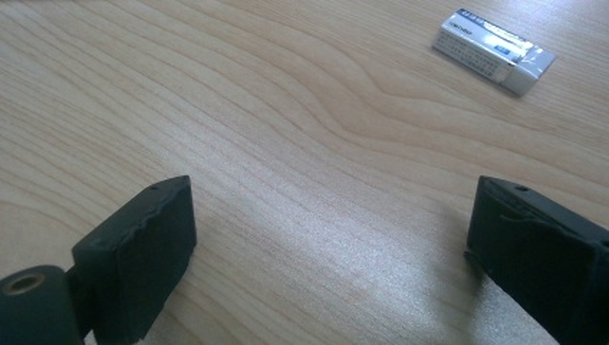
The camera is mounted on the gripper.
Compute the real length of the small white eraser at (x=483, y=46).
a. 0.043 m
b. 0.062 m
a
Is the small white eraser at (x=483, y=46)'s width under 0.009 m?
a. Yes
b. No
b
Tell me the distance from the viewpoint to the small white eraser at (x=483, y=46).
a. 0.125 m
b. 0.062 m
a
